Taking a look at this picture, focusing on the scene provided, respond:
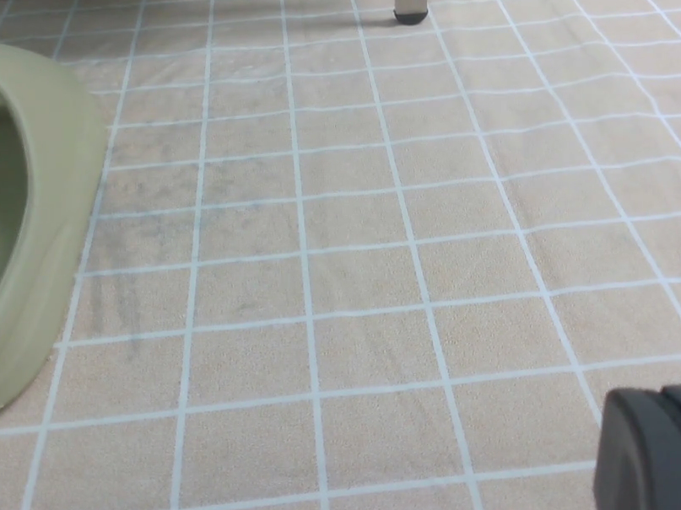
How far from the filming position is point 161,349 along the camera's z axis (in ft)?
0.982

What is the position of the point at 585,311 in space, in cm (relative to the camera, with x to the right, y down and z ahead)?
(9.7, 2.2, 30.2)

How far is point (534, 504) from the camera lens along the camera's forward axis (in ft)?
0.794

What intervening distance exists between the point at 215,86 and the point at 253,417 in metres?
0.242

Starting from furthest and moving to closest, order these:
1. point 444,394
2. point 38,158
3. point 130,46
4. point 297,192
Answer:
point 130,46 → point 297,192 → point 38,158 → point 444,394

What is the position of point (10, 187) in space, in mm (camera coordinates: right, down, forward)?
(-152, -31, 356)

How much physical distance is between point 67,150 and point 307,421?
170 mm

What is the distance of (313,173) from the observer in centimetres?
38.2

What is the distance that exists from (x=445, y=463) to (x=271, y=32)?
336 mm

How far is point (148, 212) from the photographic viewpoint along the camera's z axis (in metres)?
0.365

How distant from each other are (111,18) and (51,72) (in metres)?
0.165

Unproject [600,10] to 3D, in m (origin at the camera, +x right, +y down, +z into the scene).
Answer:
(0.168, -0.158, 0.499)

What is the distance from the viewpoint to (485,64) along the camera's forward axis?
1.492 feet

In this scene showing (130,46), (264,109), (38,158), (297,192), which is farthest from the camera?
(130,46)

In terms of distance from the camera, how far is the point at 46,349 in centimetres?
29.6

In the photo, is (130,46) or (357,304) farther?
(130,46)

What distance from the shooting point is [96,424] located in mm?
274

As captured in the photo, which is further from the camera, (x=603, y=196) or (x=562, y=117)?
(x=562, y=117)

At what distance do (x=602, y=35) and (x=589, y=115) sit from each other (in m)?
0.093

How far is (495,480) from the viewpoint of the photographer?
0.817 ft

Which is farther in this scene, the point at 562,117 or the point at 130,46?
the point at 130,46

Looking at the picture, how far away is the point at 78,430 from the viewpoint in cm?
27.3

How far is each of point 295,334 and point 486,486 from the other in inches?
3.76
